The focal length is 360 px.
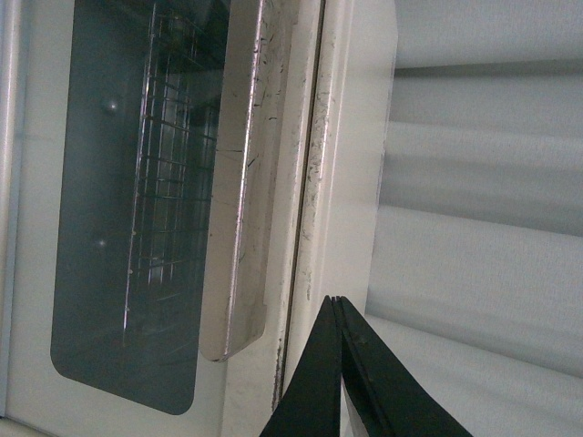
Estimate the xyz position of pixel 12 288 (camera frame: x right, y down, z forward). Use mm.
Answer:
(-152, 35, 195)

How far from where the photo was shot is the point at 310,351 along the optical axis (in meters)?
0.076

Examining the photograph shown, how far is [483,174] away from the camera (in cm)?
30.2

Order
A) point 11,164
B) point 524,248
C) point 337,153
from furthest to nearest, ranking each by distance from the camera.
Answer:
1. point 524,248
2. point 11,164
3. point 337,153

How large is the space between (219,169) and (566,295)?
0.287 meters

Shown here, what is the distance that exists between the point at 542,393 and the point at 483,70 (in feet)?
0.887

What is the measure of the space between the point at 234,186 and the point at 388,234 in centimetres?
23.8

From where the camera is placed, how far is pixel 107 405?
17.5 cm

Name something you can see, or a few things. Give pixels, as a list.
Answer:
- wire rack (174, 182)

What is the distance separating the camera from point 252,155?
114 millimetres

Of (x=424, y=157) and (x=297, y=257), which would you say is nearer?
(x=297, y=257)

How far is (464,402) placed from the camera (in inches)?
11.70

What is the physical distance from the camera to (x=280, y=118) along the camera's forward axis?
0.425 feet

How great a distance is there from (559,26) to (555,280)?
194 mm

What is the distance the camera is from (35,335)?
192mm

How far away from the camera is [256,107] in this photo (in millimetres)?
113

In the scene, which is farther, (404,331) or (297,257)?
(404,331)

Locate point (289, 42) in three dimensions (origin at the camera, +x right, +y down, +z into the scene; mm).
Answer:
(-1, -65, 130)
